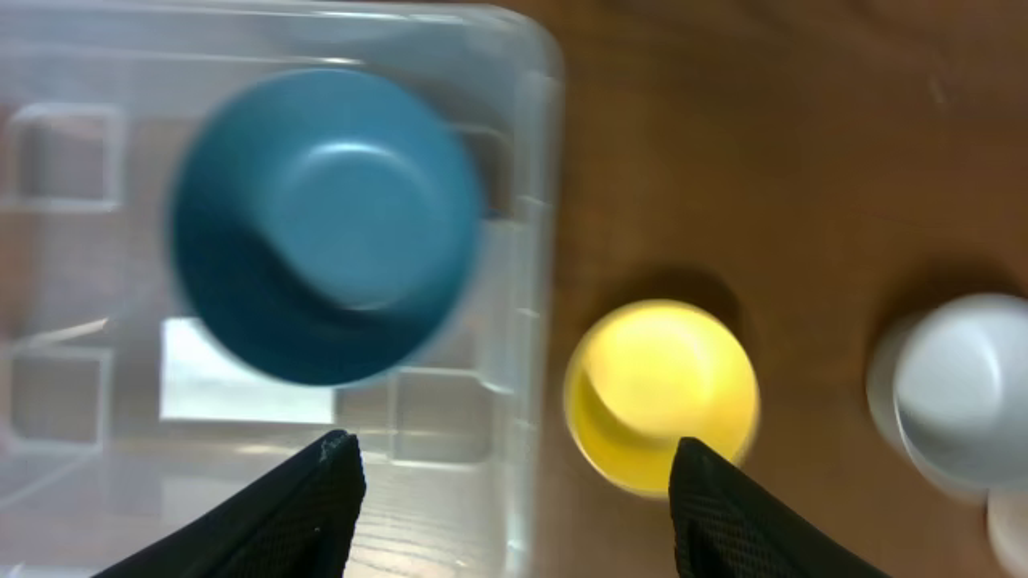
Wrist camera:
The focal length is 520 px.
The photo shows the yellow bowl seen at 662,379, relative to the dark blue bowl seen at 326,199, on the right.
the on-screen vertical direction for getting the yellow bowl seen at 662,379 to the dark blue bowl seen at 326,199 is up
